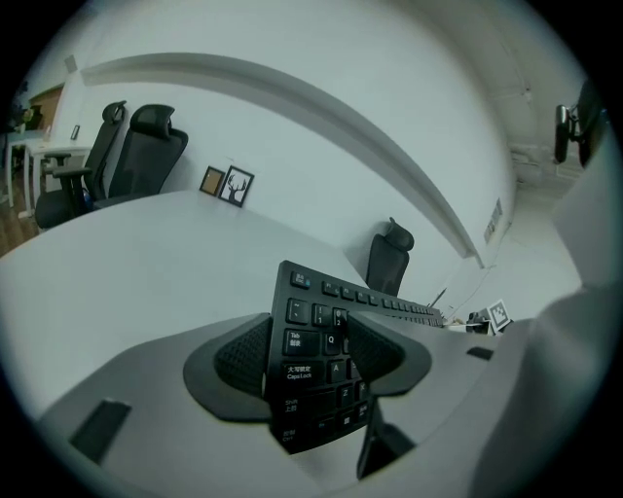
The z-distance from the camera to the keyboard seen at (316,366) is 9.1 centimeters.
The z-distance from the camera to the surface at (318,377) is 8.6 centimeters.
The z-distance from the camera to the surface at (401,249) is 93.8 centimeters.
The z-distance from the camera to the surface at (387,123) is 60.2 centimeters.
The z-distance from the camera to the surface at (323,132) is 70.4 centimeters.
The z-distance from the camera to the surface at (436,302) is 146.6 centimeters.
